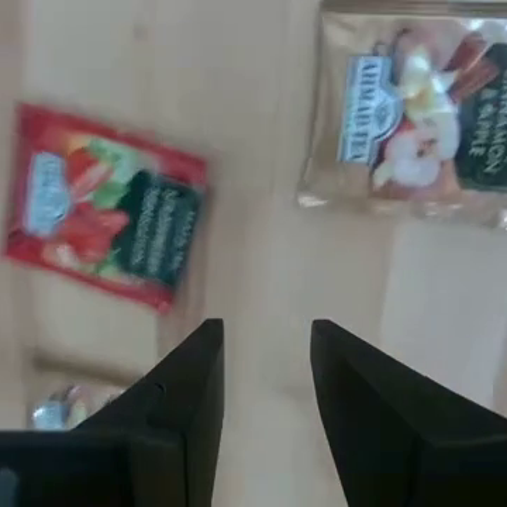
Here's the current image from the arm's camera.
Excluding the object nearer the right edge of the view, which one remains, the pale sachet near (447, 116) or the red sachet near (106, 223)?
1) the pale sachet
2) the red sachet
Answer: 2
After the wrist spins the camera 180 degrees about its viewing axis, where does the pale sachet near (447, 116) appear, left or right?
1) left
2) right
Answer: 1
